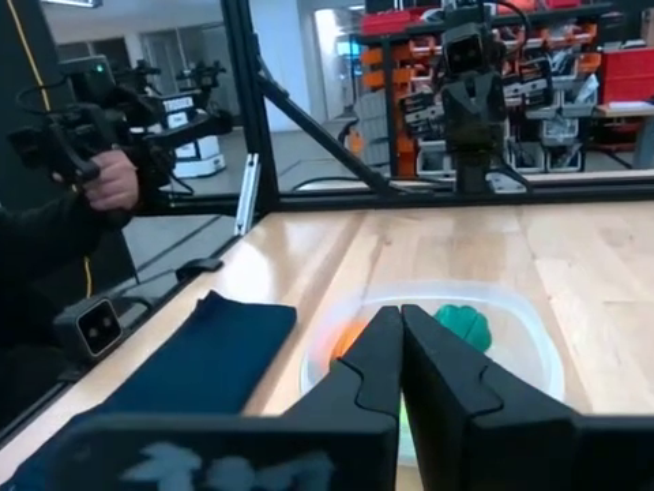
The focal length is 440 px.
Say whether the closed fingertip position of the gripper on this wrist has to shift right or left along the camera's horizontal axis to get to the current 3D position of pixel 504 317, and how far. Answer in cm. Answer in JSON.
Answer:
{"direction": "right", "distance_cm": 15.0}

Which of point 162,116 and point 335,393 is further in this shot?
point 162,116

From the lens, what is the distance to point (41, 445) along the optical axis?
33.1 centimetres

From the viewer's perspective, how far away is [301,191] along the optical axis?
816 millimetres

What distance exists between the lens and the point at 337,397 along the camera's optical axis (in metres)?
0.061

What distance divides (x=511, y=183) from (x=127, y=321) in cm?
58.6

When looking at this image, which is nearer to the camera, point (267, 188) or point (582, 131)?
point (267, 188)

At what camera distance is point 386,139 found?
264.3 centimetres

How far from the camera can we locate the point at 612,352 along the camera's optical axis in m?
0.337

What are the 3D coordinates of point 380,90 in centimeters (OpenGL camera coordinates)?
(32.6, 92.3, -261.1)

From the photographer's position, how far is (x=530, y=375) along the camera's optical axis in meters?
0.325

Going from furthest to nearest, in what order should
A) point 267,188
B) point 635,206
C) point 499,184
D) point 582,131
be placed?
point 582,131 → point 267,188 → point 499,184 → point 635,206

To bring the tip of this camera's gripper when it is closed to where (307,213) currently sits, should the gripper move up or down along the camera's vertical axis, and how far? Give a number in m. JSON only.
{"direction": "up", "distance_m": 0.074}

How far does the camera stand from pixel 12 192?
220.1 centimetres

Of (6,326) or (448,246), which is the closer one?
(448,246)

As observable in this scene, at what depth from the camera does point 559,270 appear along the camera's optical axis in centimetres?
46.5

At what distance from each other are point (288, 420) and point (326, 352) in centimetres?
36.3

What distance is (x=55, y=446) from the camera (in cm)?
30.3

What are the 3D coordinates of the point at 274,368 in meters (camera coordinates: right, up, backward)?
(-0.044, -0.106, -0.379)

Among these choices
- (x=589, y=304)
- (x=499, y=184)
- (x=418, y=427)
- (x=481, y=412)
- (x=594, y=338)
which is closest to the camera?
(x=481, y=412)

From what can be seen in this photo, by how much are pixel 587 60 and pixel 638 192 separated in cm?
168.8

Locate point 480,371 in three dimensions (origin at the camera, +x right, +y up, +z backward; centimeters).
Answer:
(2.4, -2.0, -6.7)

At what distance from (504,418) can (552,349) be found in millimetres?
344

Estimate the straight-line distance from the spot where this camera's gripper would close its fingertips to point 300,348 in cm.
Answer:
30.5

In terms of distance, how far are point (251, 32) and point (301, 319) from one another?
19.49 inches

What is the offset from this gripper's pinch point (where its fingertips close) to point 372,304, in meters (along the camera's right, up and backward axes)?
(0.031, -0.042, -0.345)

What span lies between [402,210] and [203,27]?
174.51 inches
